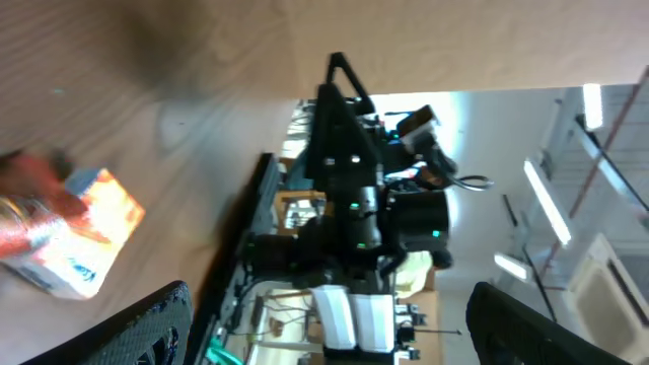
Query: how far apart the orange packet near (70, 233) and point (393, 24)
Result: 65.7cm
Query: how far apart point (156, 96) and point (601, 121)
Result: 300.7cm
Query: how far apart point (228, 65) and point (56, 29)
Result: 25.8cm
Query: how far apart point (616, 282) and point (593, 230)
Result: 66.9cm
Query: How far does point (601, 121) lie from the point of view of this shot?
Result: 237.1cm
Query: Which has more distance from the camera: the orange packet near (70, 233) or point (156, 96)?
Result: point (156, 96)
